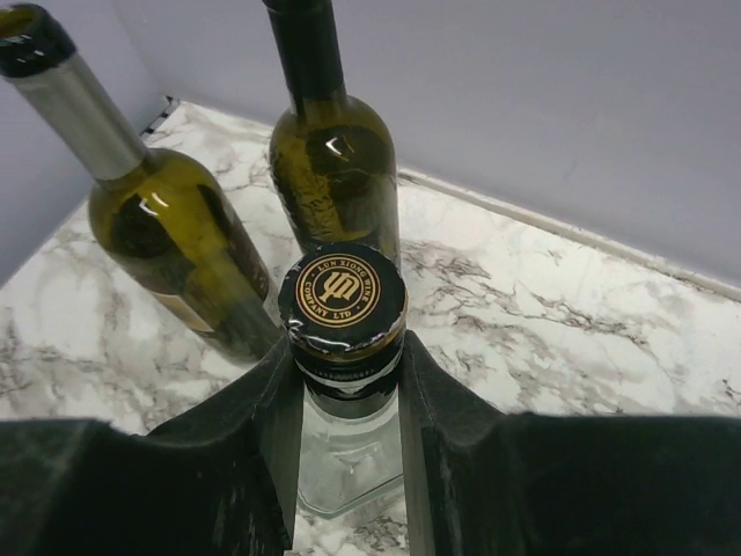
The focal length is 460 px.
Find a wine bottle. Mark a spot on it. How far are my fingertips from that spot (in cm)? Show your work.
Where the fingertips would meet: at (356, 341), depth ≈ 14.9 cm
Wine bottle: at (163, 219), depth ≈ 23.3 cm
Ahead = object depth − fingertip depth = 23.3 − 14.9 = 8.4 cm
Right of the fingertips ≈ -10.3 cm
Down from the fingertips ≈ -5.1 cm
Straight-line distance = √(ahead² + right² + down²) = √(8.4² + (-10.3)² + (-5.1)²) = 14.2 cm
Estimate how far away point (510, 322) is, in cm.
40.4
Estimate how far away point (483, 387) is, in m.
0.378
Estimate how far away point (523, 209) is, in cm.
46.2
